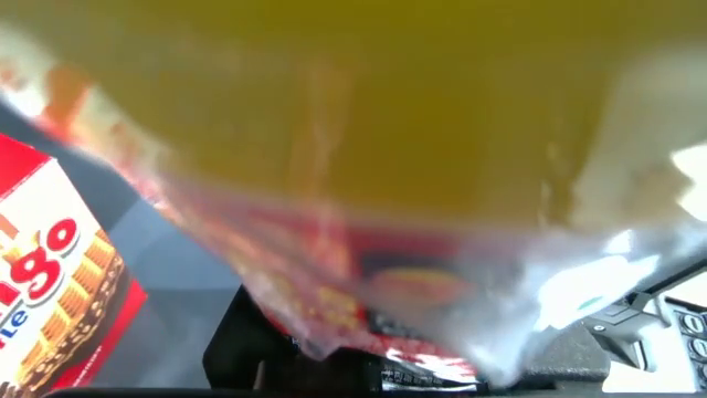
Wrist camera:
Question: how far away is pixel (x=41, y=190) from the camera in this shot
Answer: 142 mm.

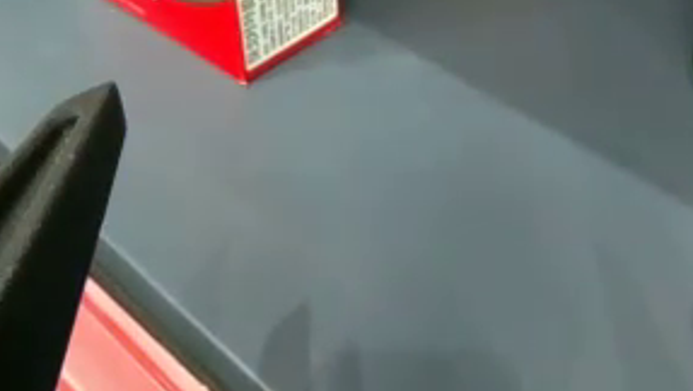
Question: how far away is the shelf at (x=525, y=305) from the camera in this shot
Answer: 228 mm.

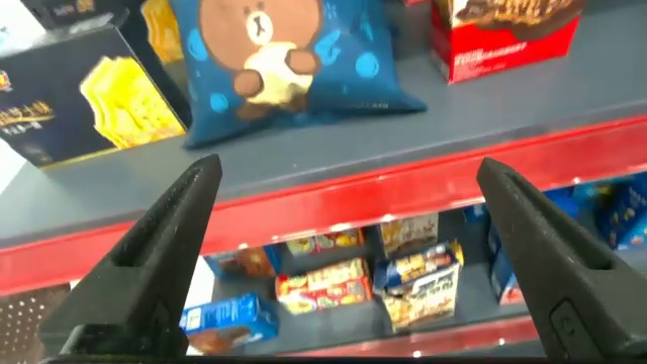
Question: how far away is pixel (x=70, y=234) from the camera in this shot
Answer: 262 mm.

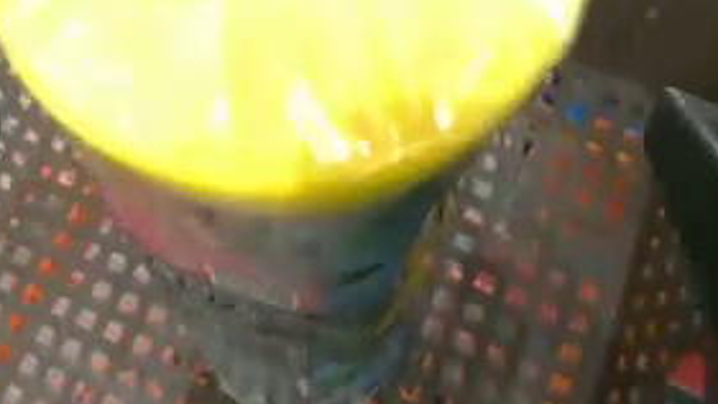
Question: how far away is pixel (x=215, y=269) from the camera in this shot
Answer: 140 mm.

